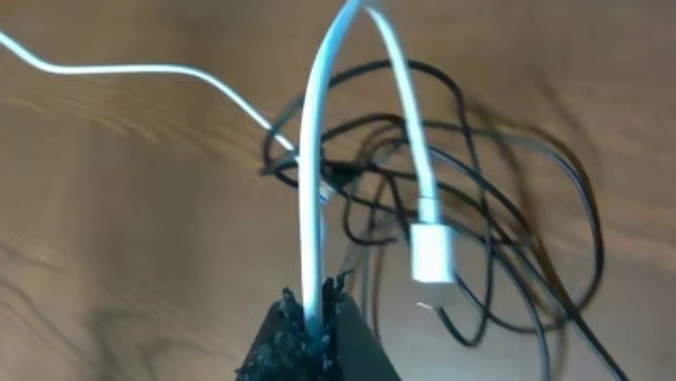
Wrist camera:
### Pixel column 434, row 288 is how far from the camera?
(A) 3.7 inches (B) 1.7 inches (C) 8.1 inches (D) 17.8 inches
D

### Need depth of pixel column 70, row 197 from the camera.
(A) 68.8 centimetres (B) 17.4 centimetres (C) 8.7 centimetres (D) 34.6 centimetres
A

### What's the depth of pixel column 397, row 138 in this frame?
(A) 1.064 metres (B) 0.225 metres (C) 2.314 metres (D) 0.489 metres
D

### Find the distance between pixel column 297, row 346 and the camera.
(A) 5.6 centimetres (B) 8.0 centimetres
B

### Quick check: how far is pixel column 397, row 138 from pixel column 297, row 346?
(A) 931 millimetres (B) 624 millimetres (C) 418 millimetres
C

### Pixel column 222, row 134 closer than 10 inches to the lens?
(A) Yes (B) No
B

